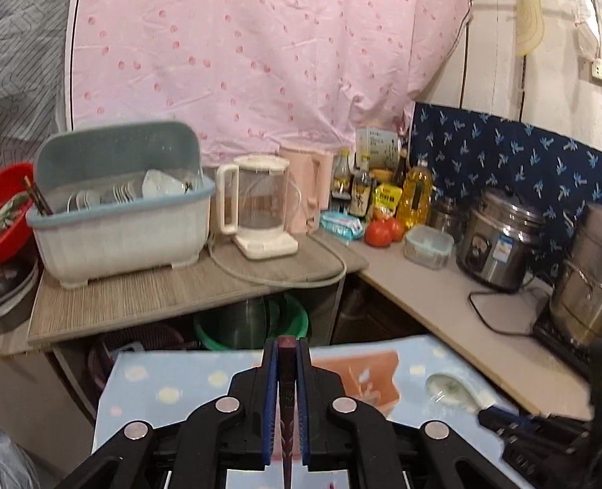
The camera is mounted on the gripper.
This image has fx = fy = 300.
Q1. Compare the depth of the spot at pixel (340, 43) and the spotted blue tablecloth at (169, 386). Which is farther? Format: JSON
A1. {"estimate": "spot at pixel (340, 43)"}

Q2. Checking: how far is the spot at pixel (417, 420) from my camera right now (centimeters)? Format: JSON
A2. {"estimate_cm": 40.3}

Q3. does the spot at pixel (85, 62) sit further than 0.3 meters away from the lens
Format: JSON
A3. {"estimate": true}

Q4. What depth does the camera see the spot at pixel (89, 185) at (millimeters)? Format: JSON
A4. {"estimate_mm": 619}

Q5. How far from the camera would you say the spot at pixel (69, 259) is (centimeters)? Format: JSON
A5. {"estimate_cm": 45.4}

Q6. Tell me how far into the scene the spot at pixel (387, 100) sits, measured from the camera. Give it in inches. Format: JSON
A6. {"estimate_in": 42.9}

